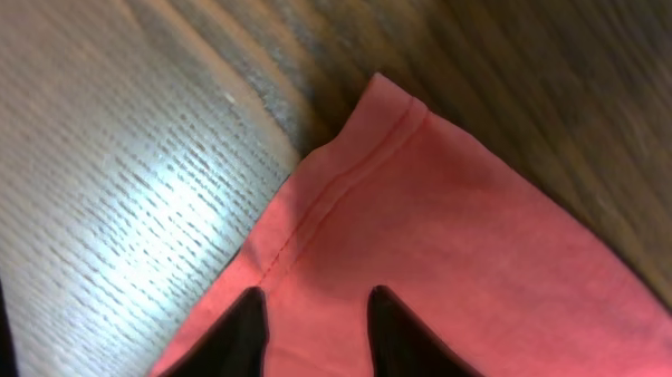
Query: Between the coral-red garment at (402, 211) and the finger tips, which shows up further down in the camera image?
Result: the finger tips
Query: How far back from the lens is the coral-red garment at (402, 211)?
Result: ~12.5 cm
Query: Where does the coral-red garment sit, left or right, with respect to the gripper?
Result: right
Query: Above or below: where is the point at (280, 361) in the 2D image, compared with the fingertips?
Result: below
